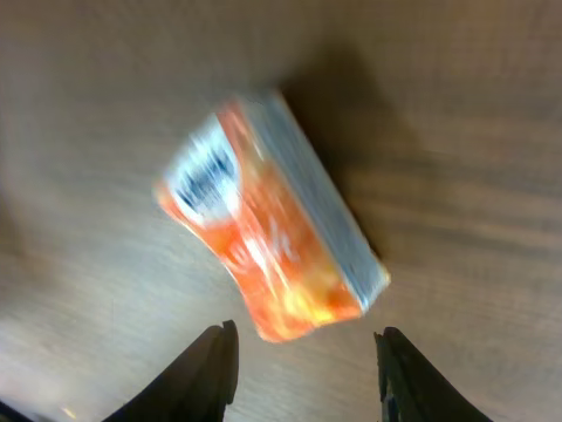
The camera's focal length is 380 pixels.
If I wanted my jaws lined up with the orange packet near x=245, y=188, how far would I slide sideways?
Roughly 1.6 centimetres to the left for the orange packet near x=245, y=188.
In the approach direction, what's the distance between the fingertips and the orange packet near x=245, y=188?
The orange packet near x=245, y=188 is 3.4 centimetres ahead.
